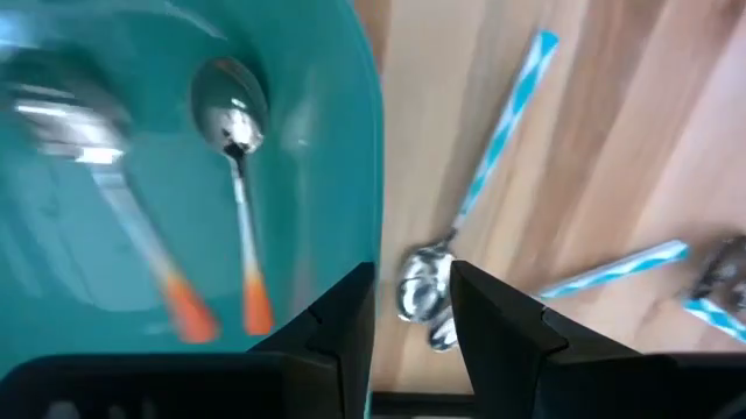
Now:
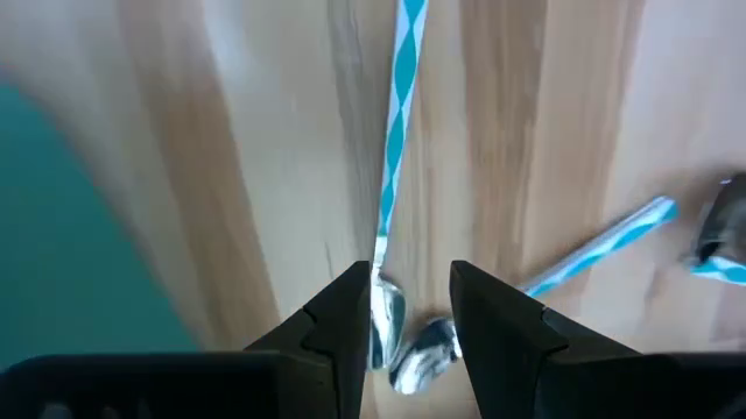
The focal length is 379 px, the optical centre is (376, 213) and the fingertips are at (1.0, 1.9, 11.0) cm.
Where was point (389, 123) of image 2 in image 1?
[498, 130]
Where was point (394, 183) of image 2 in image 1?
[486, 176]
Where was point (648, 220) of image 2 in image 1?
[663, 255]
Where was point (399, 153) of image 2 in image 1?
[496, 154]
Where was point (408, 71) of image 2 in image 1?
[524, 95]
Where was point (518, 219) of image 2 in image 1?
[561, 229]
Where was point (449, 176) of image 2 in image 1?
[525, 181]
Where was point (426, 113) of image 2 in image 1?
[524, 130]
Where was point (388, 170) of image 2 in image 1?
[486, 165]
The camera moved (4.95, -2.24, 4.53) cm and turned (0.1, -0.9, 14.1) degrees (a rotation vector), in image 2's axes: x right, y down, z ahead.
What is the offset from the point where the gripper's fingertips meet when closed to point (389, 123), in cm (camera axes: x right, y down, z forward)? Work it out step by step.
Same point in image 1: (498, 130)
Lens distortion: small
Without the rotation = (498, 130) rotated by (-0.1, 0.9, -14.1) degrees = (481, 102)
Disparity in x = 481 - 389 = 92 px
Pixels from centre = 481 - 376 = 105 px
Depth = (focal length * move right - pixels from centre * move ahead) / disparity = (379 * 4.95 - 105 * 4.53) / 92 = (1876.05 - 475.65) / 92 = 1400.4 / 92 = 15.2 cm
Right of the camera = (x - centre x) * depth / focal length = (389 - 376) * 15.2 / 379 = 0.5 cm
Down from the camera = (y - centre y) * depth / focal length = (123 - 213) * 15.2 / 379 = -3.6 cm
Offset = (right, down, depth) - fingertips = (0.5, -3.6, 15.2) - (1.0, 1.9, 11.0) = (-0.5, -5.5, 4.2) cm
Would the fingertips close on that exact spot? no
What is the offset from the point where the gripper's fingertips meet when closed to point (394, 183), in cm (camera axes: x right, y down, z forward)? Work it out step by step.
Same point in image 1: (486, 176)
Lens distortion: small
Without the rotation = (486, 176) rotated by (-0.1, 0.9, -14.1) degrees = (480, 150)
Disparity in x = 480 - 394 = 86 px
Pixels from centre = 480 - 376 = 104 px
Depth = (focal length * move right - pixels from centre * move ahead) / disparity = (379 * 4.95 - 104 * 4.53) / 86 = (1876.05 - 471.12) / 86 = 1404.93 / 86 = 16.3 cm
Right of the camera = (x - centre x) * depth / focal length = (394 - 376) * 16.3 / 379 = 0.8 cm
Down from the camera = (y - centre y) * depth / focal length = (183 - 213) * 16.3 / 379 = -1.3 cm
Offset = (right, down, depth) - fingertips = (0.8, -1.3, 16.3) - (1.0, 1.9, 11.0) = (-0.2, -3.2, 5.3) cm
Would the fingertips close on that exact spot? no
